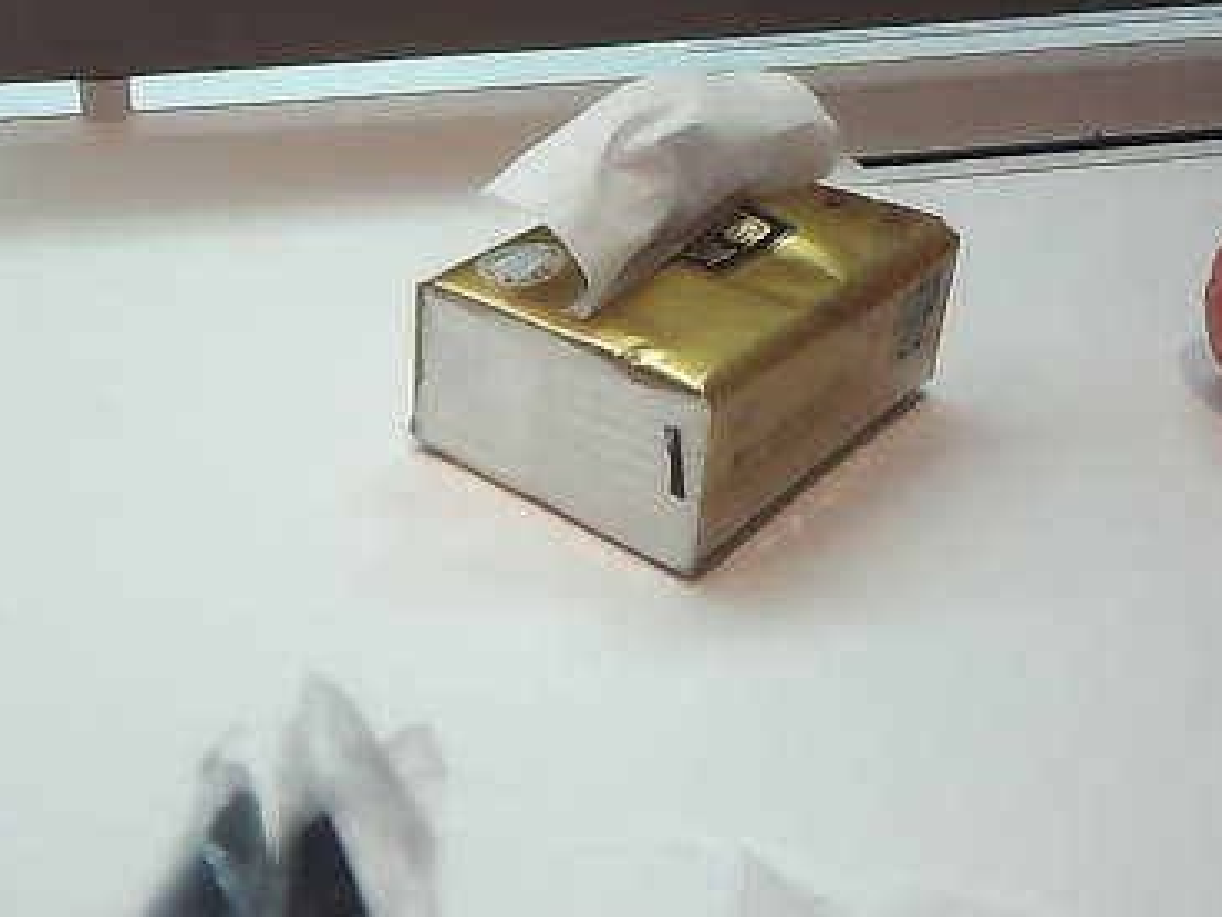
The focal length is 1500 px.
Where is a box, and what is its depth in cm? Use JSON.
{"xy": [725, 387], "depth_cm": 36.8}
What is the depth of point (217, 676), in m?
0.356
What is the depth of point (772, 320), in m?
0.391
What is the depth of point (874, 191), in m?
0.621
